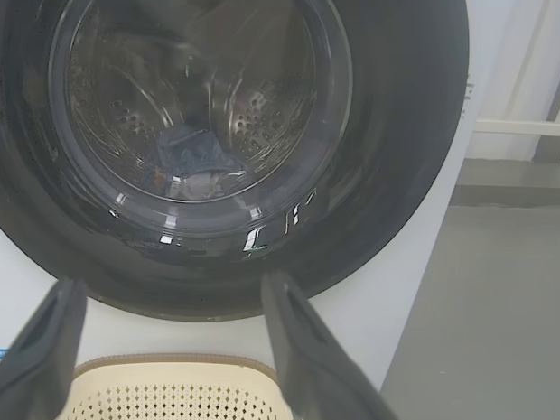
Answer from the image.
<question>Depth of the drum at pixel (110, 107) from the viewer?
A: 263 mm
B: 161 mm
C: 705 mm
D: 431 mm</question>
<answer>D: 431 mm</answer>
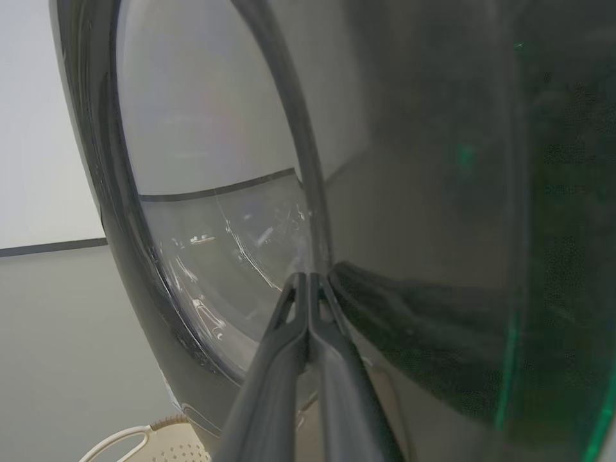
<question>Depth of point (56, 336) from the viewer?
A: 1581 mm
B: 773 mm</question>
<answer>B: 773 mm</answer>
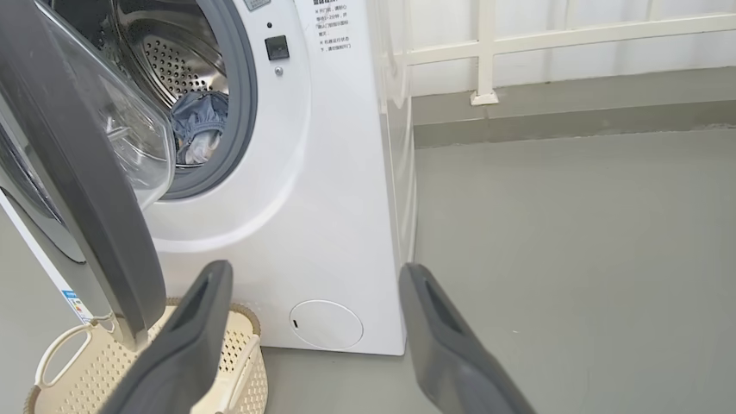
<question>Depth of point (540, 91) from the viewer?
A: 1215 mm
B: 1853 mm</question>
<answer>A: 1215 mm</answer>
